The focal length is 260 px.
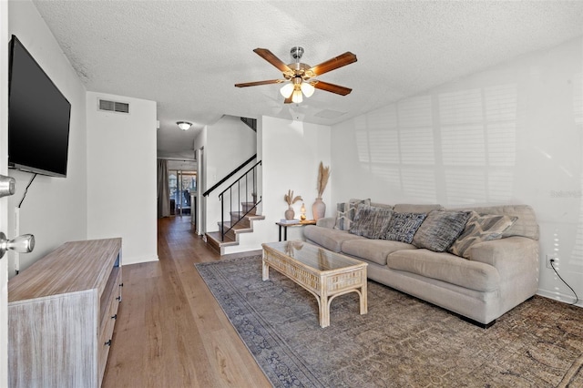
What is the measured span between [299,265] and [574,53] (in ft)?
10.5

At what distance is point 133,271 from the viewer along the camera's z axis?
11.2 feet

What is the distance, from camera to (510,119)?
2781mm

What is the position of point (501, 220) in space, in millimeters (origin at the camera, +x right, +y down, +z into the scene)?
(1980, 253, 2420)

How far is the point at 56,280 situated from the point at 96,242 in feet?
4.05

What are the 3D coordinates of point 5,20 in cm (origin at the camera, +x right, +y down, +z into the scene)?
(-78, -47, 70)

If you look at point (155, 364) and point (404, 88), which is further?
point (404, 88)

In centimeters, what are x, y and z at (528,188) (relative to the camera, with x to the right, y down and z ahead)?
(245, -6, 265)

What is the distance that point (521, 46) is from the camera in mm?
2516

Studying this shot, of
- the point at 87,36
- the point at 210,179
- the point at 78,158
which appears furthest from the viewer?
the point at 210,179

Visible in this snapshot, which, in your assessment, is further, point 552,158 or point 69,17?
point 552,158

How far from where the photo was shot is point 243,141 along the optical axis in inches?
239

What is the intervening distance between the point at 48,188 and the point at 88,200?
150cm

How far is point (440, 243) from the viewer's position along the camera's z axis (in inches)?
103

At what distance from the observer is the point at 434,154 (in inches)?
137

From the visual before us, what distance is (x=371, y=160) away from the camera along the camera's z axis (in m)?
4.48

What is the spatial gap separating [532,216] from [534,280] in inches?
24.3

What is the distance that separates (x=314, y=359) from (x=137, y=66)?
10.8 feet

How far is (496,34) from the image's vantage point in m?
2.30

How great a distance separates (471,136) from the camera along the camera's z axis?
10.1 feet

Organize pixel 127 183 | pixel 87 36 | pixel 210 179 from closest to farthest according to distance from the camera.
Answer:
pixel 87 36 → pixel 127 183 → pixel 210 179

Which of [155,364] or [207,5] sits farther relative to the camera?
[207,5]

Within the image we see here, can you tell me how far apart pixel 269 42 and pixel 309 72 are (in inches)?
19.7
